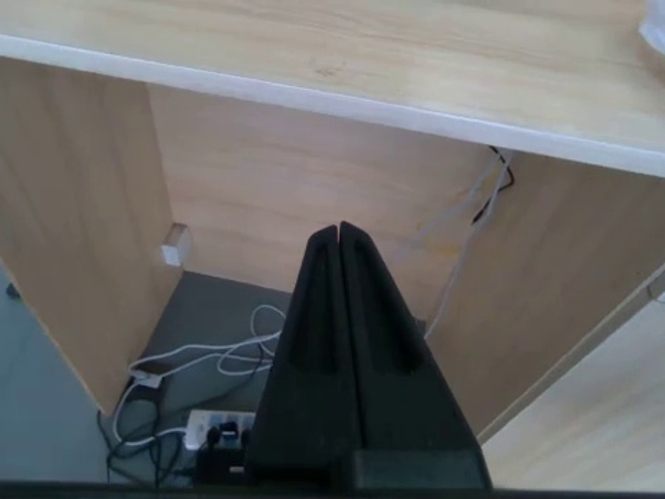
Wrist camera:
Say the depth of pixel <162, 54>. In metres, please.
0.343 metres
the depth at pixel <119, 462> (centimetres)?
100.8 centimetres
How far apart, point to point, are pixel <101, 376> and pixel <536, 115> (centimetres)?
98.6 centimetres
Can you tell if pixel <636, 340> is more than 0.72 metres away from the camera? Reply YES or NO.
NO
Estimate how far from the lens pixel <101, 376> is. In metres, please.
0.975 metres
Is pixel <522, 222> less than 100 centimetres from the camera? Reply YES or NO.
YES
